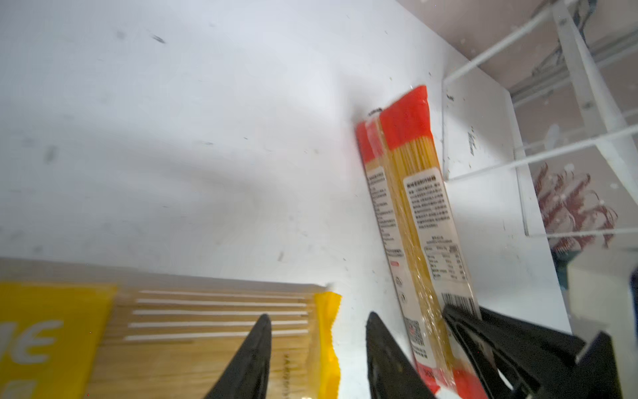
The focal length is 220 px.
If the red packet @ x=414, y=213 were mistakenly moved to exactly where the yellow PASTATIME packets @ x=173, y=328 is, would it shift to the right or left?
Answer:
Left.
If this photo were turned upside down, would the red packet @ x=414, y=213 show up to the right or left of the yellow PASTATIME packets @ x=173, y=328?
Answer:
Left.
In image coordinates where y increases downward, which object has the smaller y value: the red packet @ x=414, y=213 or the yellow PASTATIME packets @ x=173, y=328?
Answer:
The red packet.
